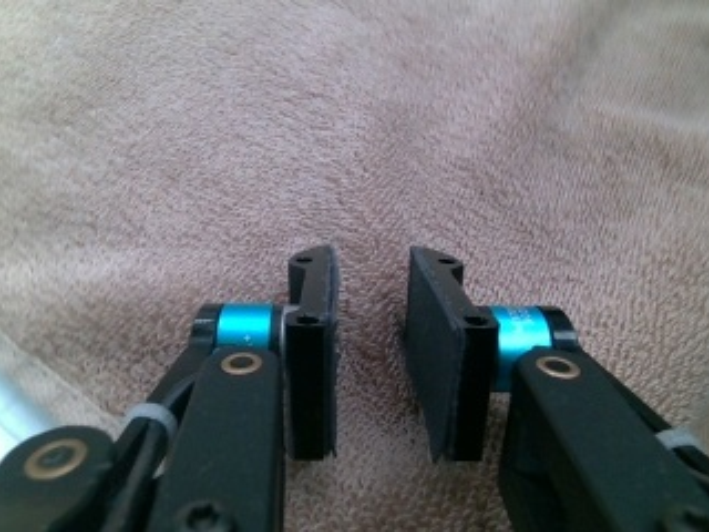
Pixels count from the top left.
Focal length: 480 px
From where the picture was taken, point (264, 282) is about 10.0 centimeters away.
The camera sees point (158, 342) at a depth of 9.0 centimeters.
Seen from the camera, point (579, 211) lies further off than point (72, 302) by about 4.4 centimeters.
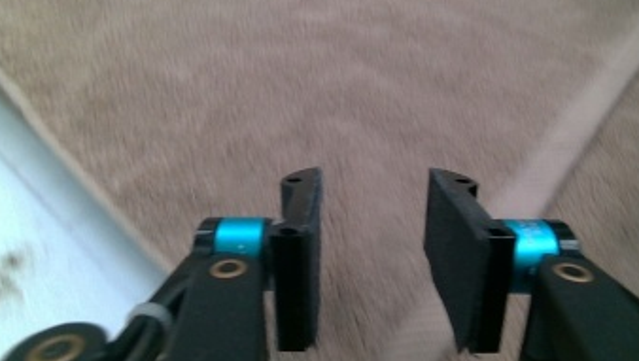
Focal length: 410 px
From where the picture was taken, point (541, 189) is about 18.3 centimeters away.
The camera sees point (520, 148) at a depth of 19.9 centimeters.
Seen from the camera, point (220, 29) lies further off than point (142, 148) by about 5.4 centimeters.
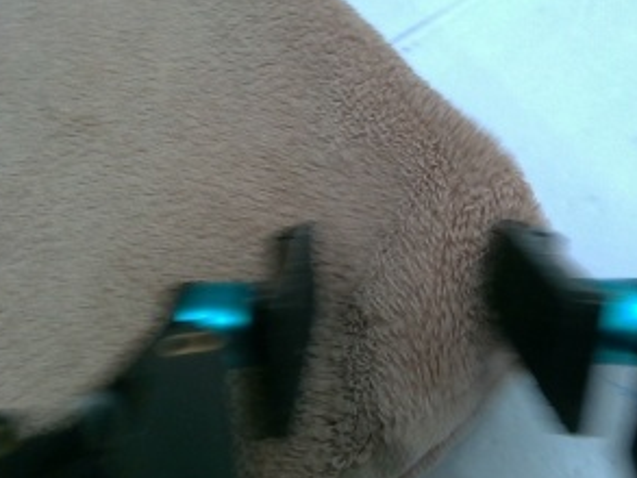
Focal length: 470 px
From where the picture was taken, point (425, 435) is about 8.3 centimeters away.
The camera sees point (11, 394) at a depth of 9.8 centimeters.
Seen from the camera, point (588, 24) lies further off than point (379, 400) by about 5.4 centimeters.
